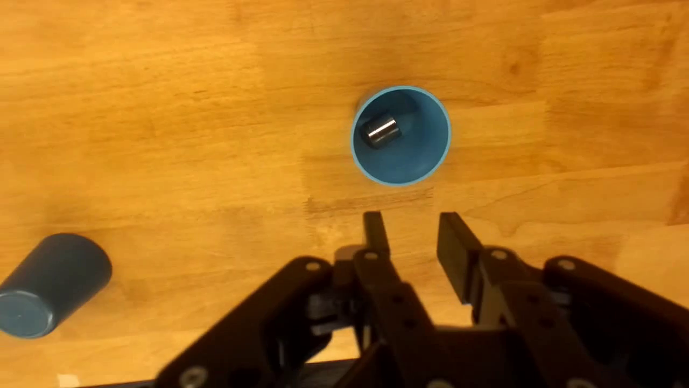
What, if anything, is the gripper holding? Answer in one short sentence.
The gripper isn't holding anything.
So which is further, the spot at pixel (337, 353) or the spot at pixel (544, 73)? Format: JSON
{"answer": "spot at pixel (337, 353)"}
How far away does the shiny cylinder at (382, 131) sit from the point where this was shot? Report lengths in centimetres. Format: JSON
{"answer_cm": 36.2}
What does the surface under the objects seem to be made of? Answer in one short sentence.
It seems to be made of wood.
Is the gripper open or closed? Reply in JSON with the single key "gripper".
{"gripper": "open"}
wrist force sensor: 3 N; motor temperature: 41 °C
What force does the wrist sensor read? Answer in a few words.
3 N
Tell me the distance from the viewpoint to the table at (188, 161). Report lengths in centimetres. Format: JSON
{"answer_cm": 38.6}
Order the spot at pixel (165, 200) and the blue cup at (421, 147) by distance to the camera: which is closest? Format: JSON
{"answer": "blue cup at (421, 147)"}
